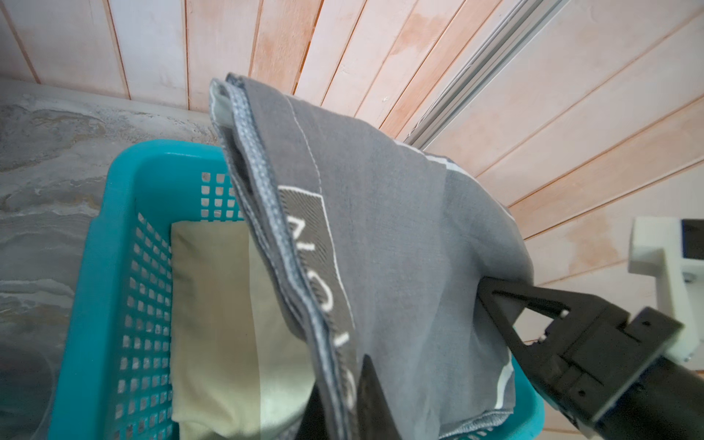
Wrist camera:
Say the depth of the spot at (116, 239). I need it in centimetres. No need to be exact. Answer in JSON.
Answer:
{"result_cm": 14}
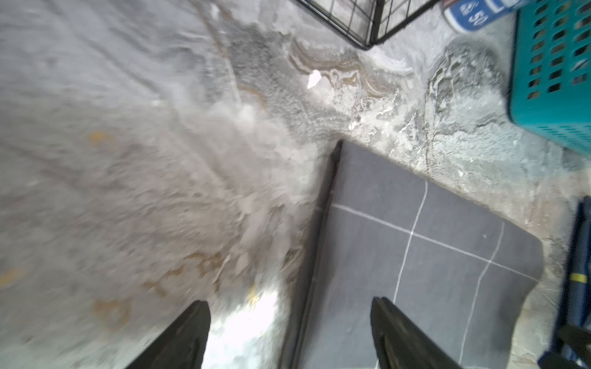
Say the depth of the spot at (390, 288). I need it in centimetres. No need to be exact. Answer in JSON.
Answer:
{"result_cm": 15}
